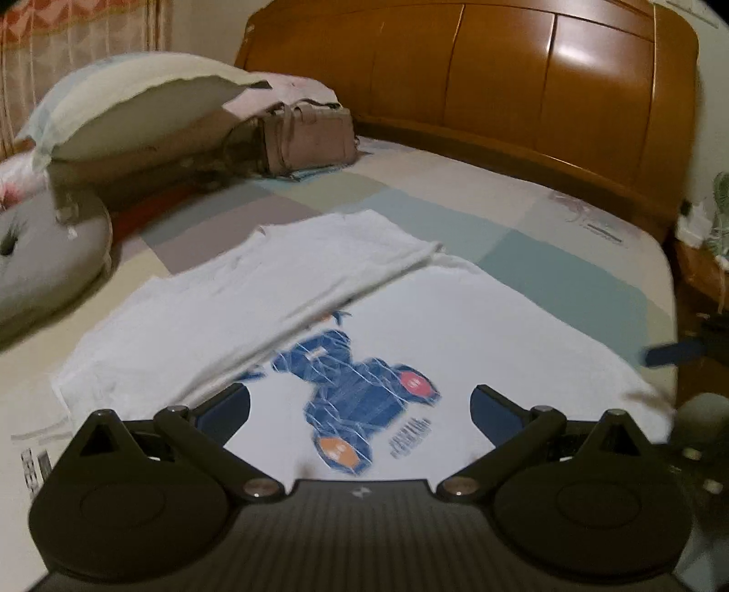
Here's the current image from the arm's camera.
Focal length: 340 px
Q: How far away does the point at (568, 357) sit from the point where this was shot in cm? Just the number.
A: 27.5
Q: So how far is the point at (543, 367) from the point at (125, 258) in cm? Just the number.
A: 53.3
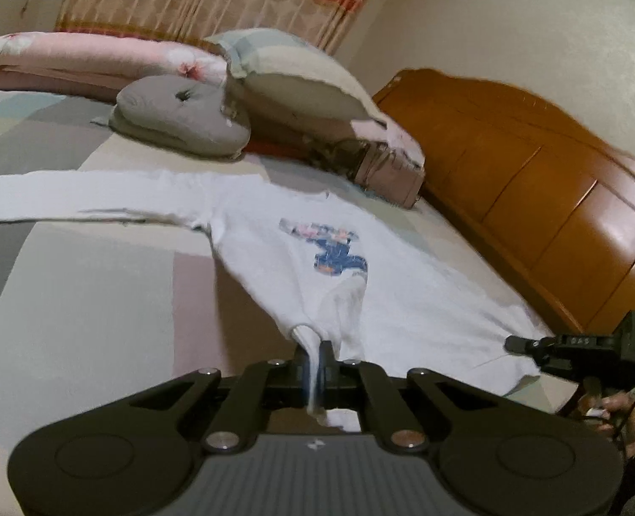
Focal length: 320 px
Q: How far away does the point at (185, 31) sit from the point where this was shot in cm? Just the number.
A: 173.5
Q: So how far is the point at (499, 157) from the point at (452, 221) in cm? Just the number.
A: 31.2
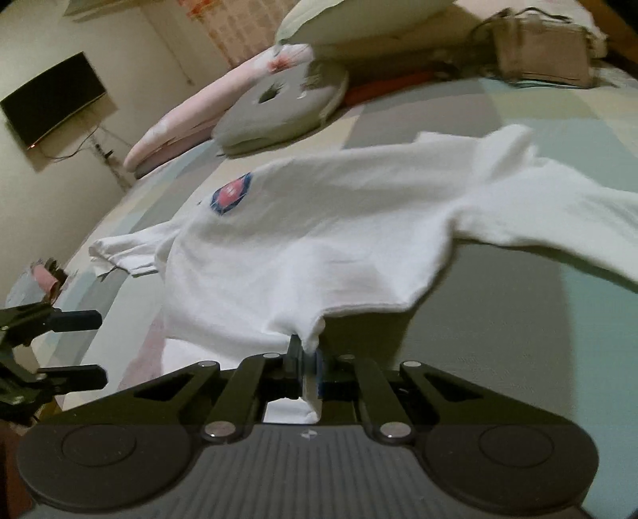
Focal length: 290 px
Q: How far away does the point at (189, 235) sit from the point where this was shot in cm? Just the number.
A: 24.4
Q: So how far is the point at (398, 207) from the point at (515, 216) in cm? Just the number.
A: 10.0
